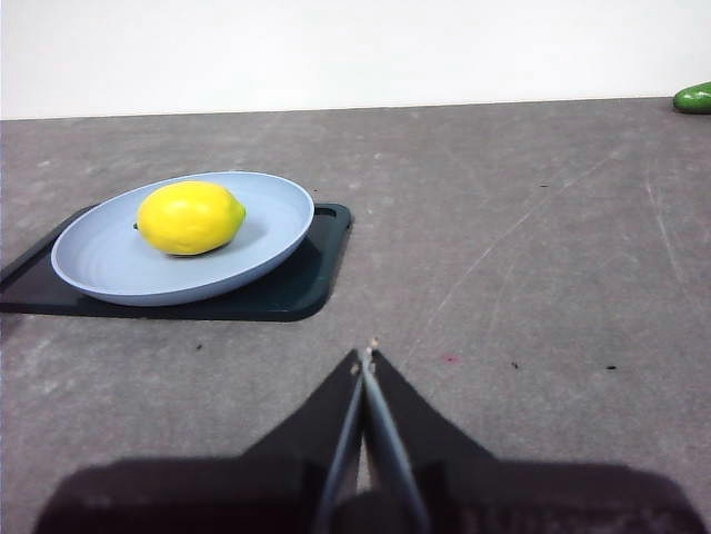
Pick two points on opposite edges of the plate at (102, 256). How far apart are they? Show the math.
True size ≈ 19.3 cm
Edge pixels: (52, 266), (312, 213)
Apparent size = √((312 − 52)² + (266 − 213)²) = 265 px
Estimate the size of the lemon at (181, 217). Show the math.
True size ≈ 7.8 cm
Edge pixels: (137, 217), (243, 217)
Apparent size = 243 − 137 = 106 px
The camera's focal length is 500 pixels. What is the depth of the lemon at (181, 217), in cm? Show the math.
Distance = focal length × true size / apparent size = 500 × 7.8 / 106 = 36.8 cm
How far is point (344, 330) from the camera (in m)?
0.33
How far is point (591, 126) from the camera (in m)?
0.62
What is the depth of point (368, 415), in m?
0.11
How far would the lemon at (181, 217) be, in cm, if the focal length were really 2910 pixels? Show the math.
Distance = focal length × true size / apparent size = 2910 × 7.8 / 106 = 214.1 cm
